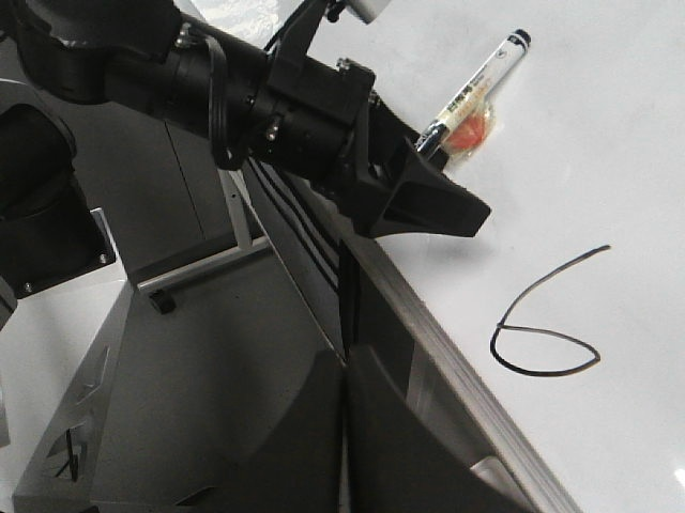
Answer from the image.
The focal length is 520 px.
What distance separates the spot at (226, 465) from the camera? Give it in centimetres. Roughly 121.9 centimetres.
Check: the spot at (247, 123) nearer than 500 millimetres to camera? Yes.
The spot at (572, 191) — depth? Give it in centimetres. Roughly 31.0 centimetres.
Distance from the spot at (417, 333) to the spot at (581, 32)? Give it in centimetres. Roughly 21.6 centimetres.
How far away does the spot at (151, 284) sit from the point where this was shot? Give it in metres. Roughly 1.410 metres.
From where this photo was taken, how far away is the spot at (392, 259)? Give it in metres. Roughly 0.376 metres.
